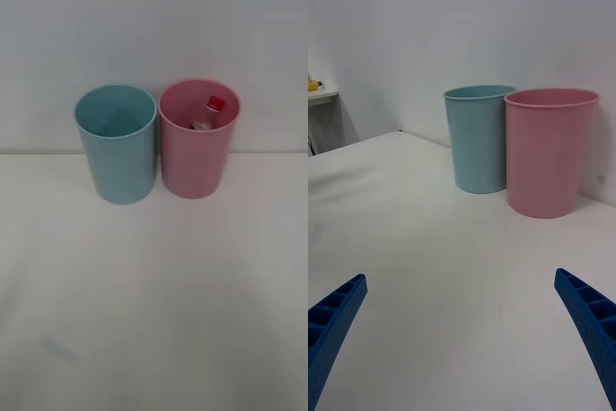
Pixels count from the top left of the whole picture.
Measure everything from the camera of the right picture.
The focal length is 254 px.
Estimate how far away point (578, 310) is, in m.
0.117
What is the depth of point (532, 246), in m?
0.452
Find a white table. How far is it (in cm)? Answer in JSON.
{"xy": [436, 257], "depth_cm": 44.8}
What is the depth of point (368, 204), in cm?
61.8
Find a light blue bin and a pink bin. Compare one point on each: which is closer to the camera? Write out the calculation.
Light blue bin: at (478, 138), depth ≈ 53.8 cm
Pink bin: at (549, 151), depth ≈ 43.8 cm
Compare the depths: 43.8 < 53.8
Closer to the camera: pink bin
